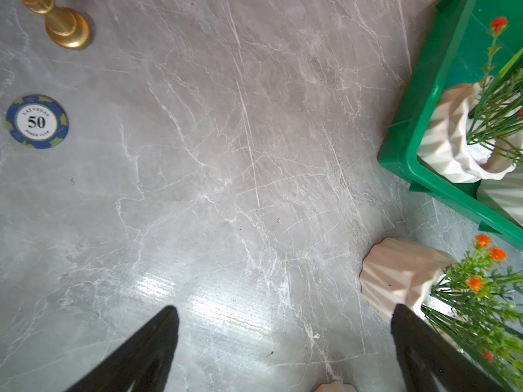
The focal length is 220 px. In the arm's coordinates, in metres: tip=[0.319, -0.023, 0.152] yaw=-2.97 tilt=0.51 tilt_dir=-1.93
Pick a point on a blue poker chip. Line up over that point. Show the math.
Blue poker chip: at (37, 122)
Going straight down, the gripper lands at: (251, 240)
Offset right in the picture ≈ -0.173 m
Offset up in the picture ≈ 0.102 m
Picture right, in the arm's axes = (cos(yaw), sin(yaw)) = (cos(-2.97), sin(-2.97)) = (-0.985, -0.171)
Picture up, in the arm's axes = (-sin(yaw), cos(yaw)) = (0.171, -0.985)
Move = offset right · picture right + offset up · picture up = -0.173 · (-0.985, -0.171) + 0.102 · (0.171, -0.985) = (0.188, -0.071) m
Goal = tip + move = (0.319, -0.023) + (0.188, -0.071) = (0.507, -0.094) m
Distance to move = √(0.188² + (-0.071)²) = 0.201 m
Lined up before the move (within 0.02 m)? 0.201 ≥ 0.02, so no
